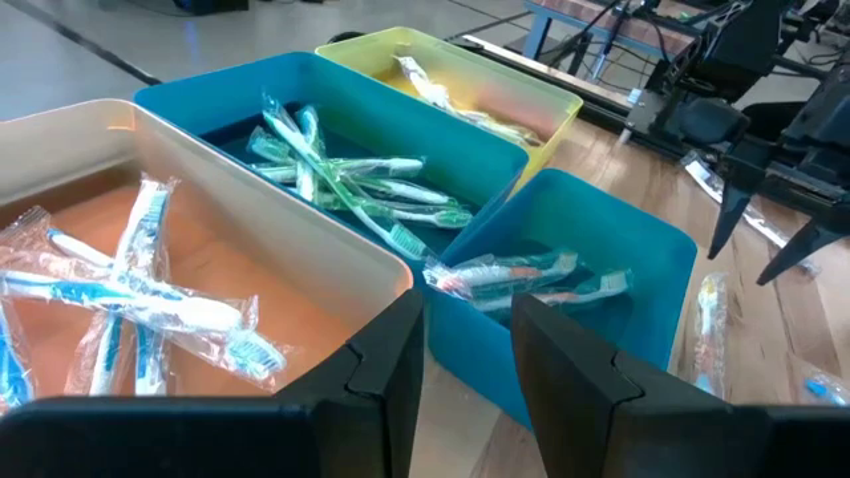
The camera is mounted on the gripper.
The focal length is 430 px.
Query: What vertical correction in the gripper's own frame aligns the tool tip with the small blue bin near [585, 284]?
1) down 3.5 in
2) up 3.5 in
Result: 1
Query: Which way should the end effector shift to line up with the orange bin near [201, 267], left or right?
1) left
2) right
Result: 1
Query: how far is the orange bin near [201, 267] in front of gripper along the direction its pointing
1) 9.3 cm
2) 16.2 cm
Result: 2
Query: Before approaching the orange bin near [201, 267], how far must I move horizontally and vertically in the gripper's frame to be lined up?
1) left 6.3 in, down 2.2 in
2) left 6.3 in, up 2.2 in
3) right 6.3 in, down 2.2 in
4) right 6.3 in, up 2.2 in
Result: 1
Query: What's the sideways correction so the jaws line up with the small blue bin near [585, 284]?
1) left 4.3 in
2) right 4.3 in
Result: 2
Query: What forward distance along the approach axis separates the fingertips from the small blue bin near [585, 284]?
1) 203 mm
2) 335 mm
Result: 1
